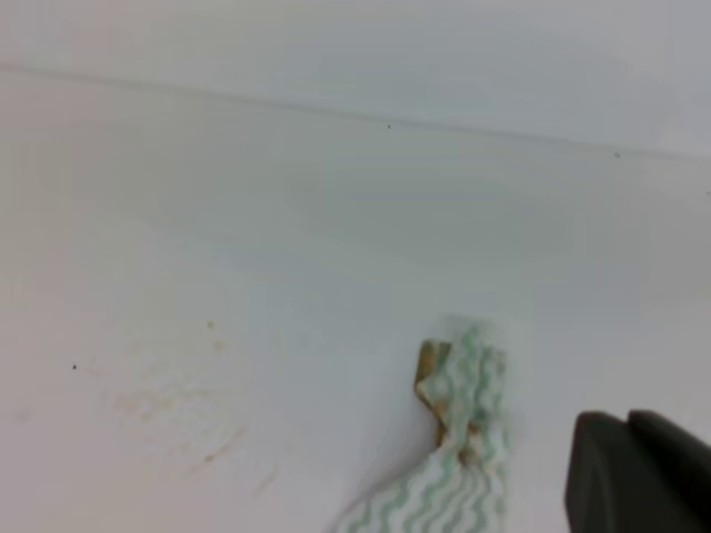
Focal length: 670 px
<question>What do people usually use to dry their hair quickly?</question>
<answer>A hair dryer</answer>
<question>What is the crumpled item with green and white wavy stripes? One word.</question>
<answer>Cloth</answer>
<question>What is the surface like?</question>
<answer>It is a smooth, whitish surface with some brown stains and specks.</answer>
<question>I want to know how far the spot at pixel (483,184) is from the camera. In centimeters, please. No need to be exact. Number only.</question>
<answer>54</answer>
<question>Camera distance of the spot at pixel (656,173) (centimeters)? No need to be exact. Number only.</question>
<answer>54</answer>
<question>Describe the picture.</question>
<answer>A crumpled green and white striped cloth with brown patches lies on a pale surface with brownish stains, and a dark gripper part shows at the lower right.</answer>
